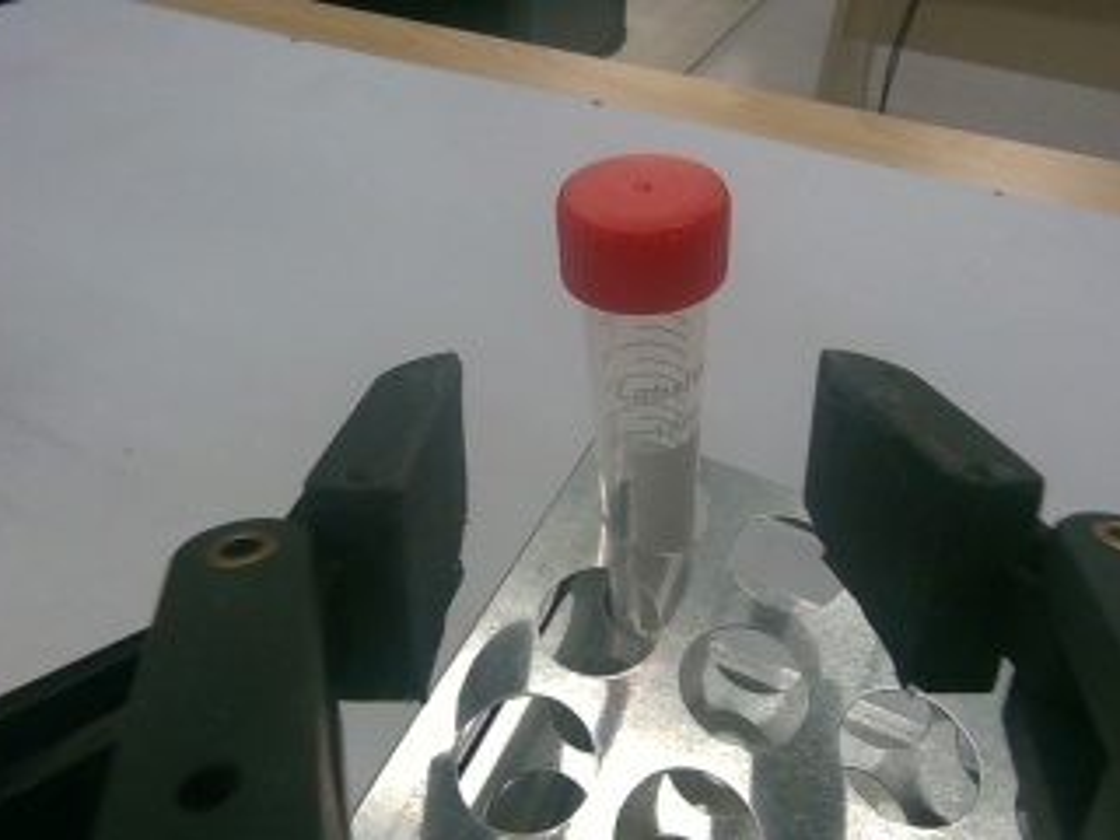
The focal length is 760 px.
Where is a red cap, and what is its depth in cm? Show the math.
Position in the image: (642, 201)
Edge pixels: (561, 234), (726, 234)
Size in the image = 726 - 561 = 165 px
Physical size ≈ 1.9 cm
Depth = focal length * physical size / size in the image = 760 * 1.9 / 165 = 8.8 cm
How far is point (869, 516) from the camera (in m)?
0.09
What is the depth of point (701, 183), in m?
0.09
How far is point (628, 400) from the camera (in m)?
0.10
